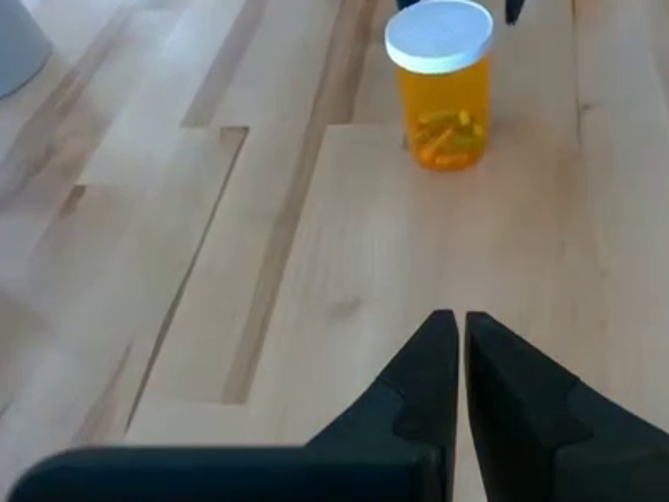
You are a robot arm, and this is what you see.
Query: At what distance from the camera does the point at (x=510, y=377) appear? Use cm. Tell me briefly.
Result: Roughly 7.3 centimetres from the viewpoint.
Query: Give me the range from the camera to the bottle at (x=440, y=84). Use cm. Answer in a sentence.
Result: That's 21.7 centimetres.
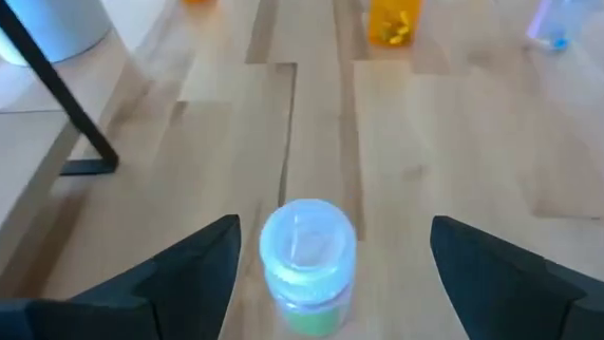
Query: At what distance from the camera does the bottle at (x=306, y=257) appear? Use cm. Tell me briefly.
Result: Roughly 12.0 centimetres from the viewpoint.
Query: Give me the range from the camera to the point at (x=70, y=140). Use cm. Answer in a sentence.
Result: That's 18.0 centimetres.
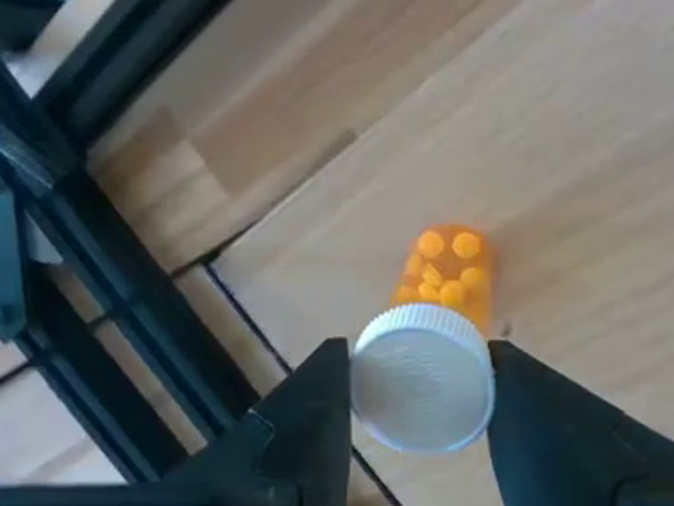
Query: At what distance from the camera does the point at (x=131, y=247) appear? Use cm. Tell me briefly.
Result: Roughly 23.4 centimetres from the viewpoint.
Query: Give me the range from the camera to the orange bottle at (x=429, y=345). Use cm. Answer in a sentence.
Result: That's 9.8 centimetres.
